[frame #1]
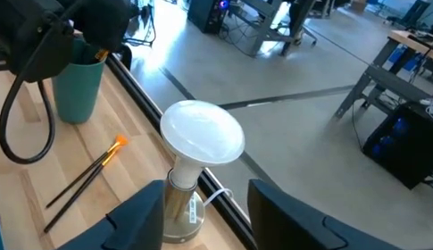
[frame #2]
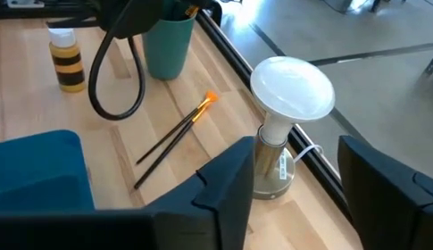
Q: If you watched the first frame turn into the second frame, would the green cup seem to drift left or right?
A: Right
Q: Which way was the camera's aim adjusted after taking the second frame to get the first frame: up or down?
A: Up
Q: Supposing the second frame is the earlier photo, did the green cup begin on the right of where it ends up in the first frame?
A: Yes
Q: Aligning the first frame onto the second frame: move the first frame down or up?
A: Up
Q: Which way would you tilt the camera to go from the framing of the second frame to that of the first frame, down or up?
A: Up
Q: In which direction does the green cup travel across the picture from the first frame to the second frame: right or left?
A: Right
